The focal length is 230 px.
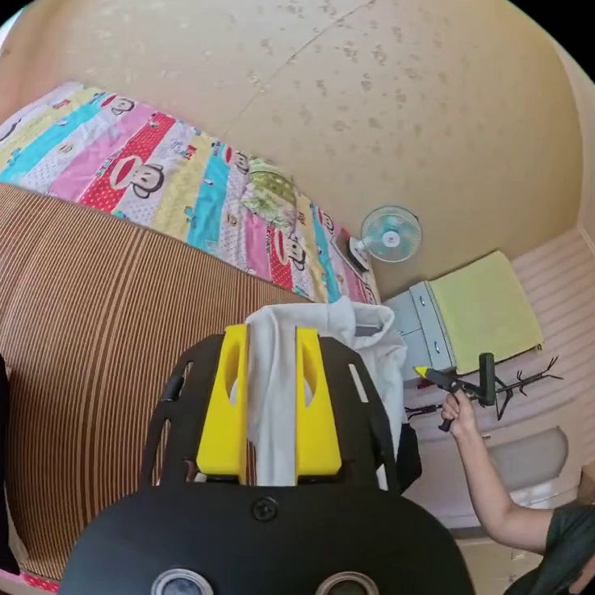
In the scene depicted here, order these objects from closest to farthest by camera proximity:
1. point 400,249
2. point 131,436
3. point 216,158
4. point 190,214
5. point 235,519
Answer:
point 235,519
point 131,436
point 190,214
point 216,158
point 400,249

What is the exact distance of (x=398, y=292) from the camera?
2.465 metres

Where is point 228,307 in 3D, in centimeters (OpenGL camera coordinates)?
(-19.5, -2.7, -61.9)

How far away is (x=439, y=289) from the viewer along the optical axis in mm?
2249

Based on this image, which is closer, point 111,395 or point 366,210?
point 111,395

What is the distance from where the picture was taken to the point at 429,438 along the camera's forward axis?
1968 mm

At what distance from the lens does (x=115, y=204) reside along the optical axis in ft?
1.526

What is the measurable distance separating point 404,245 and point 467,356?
4.564ft

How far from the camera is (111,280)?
397mm

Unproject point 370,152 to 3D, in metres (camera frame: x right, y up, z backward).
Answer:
(0.439, 0.863, -1.189)

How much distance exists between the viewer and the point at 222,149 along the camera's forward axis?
98.2cm

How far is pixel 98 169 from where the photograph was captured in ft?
1.501

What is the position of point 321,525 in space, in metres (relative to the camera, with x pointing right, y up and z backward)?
(0.007, -0.052, -0.036)

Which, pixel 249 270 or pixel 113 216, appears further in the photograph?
pixel 249 270

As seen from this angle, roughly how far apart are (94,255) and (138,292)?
141 mm

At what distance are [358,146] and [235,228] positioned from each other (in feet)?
3.015

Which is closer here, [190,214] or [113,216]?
[113,216]

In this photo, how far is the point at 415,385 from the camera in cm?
217.9

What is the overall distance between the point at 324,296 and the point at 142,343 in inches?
30.56

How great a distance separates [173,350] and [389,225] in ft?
4.319

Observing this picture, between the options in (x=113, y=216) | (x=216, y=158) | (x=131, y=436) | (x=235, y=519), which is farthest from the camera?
(x=216, y=158)

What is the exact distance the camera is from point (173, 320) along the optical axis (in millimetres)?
480

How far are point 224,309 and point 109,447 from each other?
0.441 metres
